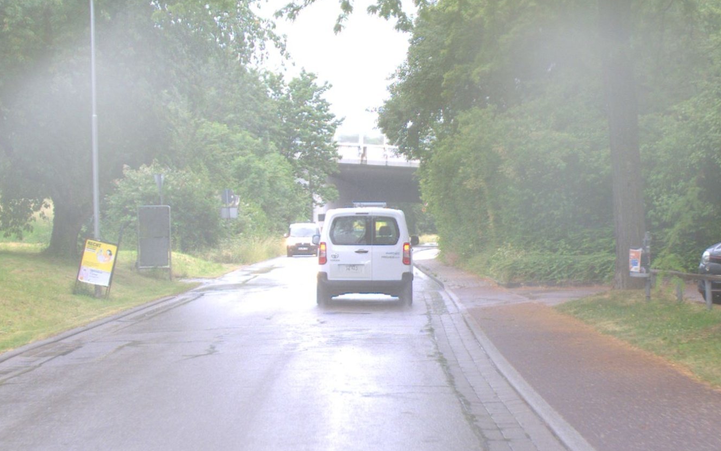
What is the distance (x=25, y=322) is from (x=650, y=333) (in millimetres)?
9392

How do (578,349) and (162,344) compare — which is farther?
(162,344)

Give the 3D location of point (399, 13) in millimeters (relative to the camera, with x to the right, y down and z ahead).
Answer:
(730, -3966, 34898)

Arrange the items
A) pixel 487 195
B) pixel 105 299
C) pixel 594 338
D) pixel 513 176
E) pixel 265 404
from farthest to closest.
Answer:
pixel 487 195 → pixel 513 176 → pixel 105 299 → pixel 594 338 → pixel 265 404

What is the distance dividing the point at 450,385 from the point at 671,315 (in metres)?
8.91

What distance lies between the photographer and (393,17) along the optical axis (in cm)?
3448

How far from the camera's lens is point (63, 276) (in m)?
37.3

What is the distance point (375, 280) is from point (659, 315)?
9.33m

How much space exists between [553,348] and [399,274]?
13337 millimetres

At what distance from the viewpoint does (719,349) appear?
17.8m

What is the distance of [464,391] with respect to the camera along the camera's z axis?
626 inches

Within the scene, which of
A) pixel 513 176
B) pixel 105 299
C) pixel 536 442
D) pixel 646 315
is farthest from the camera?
pixel 513 176

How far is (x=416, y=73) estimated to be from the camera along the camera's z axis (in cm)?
5638

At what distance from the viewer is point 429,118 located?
6083 cm

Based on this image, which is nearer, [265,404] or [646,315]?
[265,404]

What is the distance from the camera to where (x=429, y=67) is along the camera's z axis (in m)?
56.4

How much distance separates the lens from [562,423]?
43.7 feet

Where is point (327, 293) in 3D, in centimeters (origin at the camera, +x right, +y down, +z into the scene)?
(-60, 123, 3377)

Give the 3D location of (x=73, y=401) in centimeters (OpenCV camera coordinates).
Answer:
(-241, 146, 1556)

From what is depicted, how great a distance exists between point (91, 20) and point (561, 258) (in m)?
11.7

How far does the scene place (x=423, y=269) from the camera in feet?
109

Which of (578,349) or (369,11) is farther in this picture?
(369,11)

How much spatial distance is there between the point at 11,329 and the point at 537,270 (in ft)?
62.2
